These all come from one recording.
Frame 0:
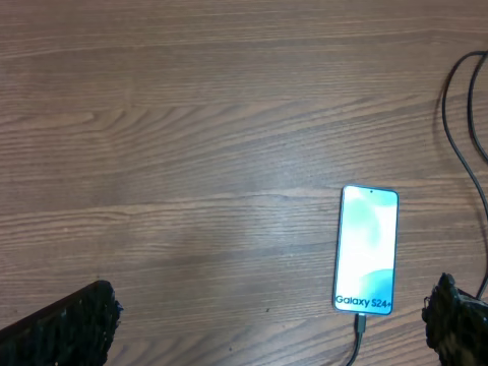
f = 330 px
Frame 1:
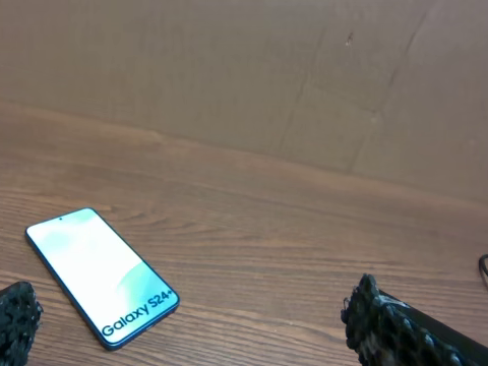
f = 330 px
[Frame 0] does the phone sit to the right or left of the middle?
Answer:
right
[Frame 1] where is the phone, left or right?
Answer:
left
